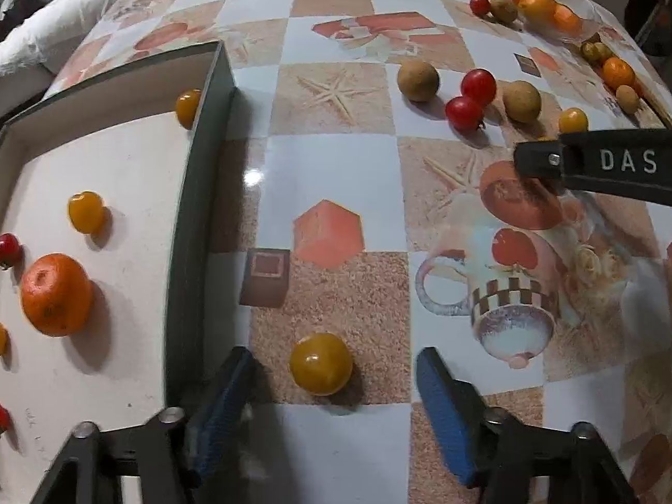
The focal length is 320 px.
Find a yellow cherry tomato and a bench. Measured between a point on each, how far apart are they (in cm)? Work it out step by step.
Yellow cherry tomato: at (321, 363), depth: about 10.5 cm
Bench: at (331, 164), depth: about 14.7 cm
Gap across the image: about 8.2 cm
Depth gap = 14.7 - 10.5 = 4.2 cm
Straight-line distance = sqrt(gap across the image^2 + depth gap^2) = sqrt(8.2^2 + 4.2^2) = 9.2 cm
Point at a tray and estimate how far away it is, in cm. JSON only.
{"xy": [199, 205], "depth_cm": 12.3}
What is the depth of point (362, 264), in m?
0.133
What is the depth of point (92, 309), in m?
0.122
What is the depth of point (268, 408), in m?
0.117
